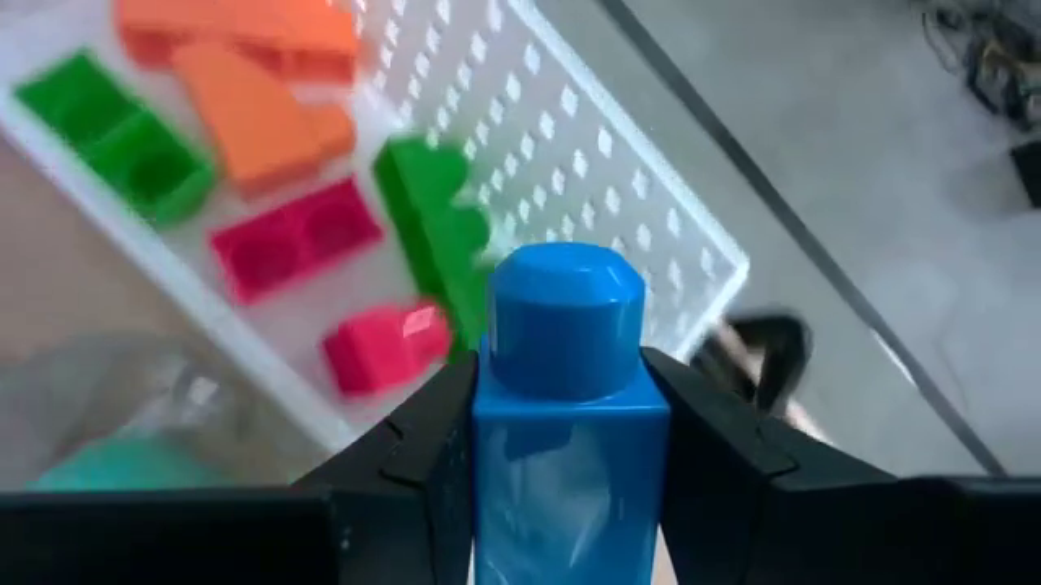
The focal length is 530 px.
Prompt: If someone behind the camera can't find the blue block at [570, 403], should I say check to the right or left of the green block at [160, 176]?
Options: right | left
Response: right

Prompt: Would moving the blue block at [570, 403] a bit to the left, as the camera sees it, bring it sideways closer to the glossy red plastic block at [280, 246]?
Options: no | yes
Response: yes

Prompt: Picture a shutter sliding up over the image from the bottom. Which gets covered first: the glossy red plastic block at [280, 246] or the blue block at [570, 403]?
Options: the glossy red plastic block | the blue block
Response: the blue block

